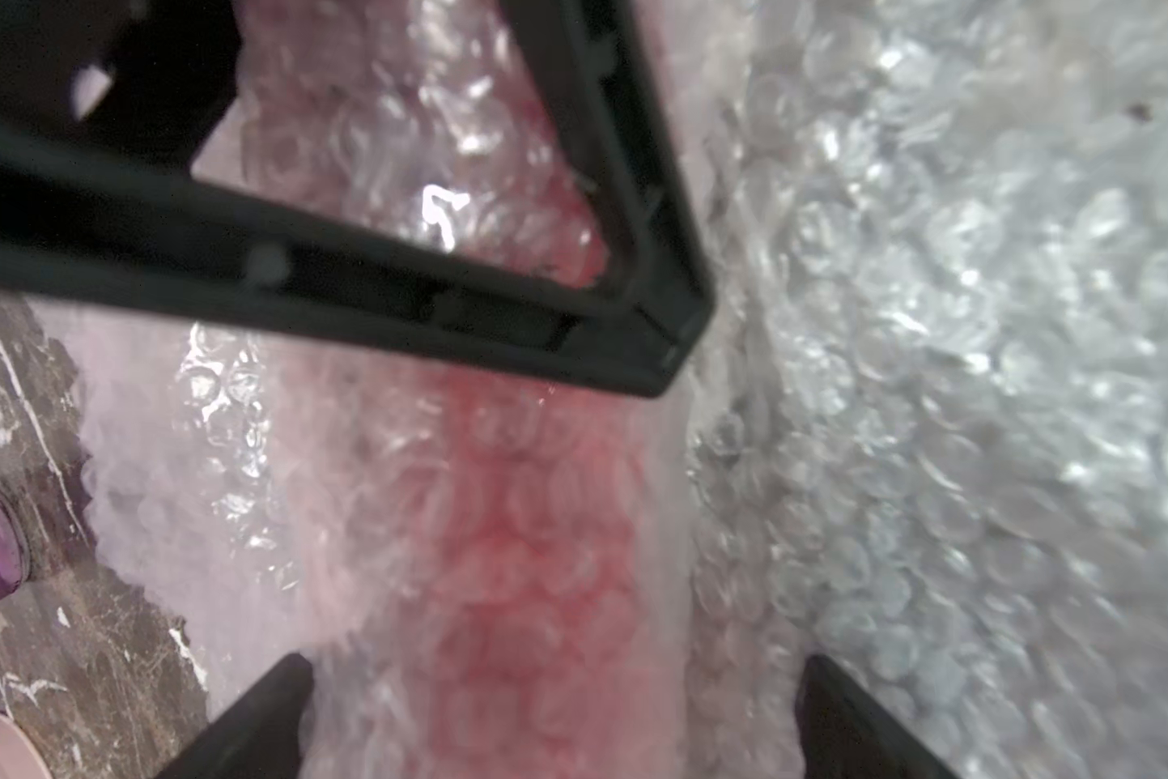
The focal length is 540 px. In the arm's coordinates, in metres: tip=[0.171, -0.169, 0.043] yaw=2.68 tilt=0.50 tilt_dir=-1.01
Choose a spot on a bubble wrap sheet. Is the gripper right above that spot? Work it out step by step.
Bubble wrap sheet: pixel (1005, 100)
Spot straight below the gripper: (618, 574)
Offset right in the image ≈ 0.061 m
Offset up in the image ≈ 0.089 m
Image right, in the arm's axes = (cos(yaw), sin(yaw)) = (cos(2.68), sin(2.68)) = (-0.895, 0.445)
Image up, in the arm's axes = (-sin(yaw), cos(yaw)) = (-0.445, -0.895)
Move = offset right × image right + offset up × image up = 0.061 × (-0.895, 0.445) + 0.089 × (-0.445, -0.895) = (-0.094, -0.053) m
Goal = tip + move = (0.171, -0.169) + (-0.094, -0.053) = (0.077, -0.222) m
Distance to move = √((-0.094)² + (-0.053)²) = 0.108 m
Lined up (within 0.02 m)? 0.108 ≥ 0.02, so no
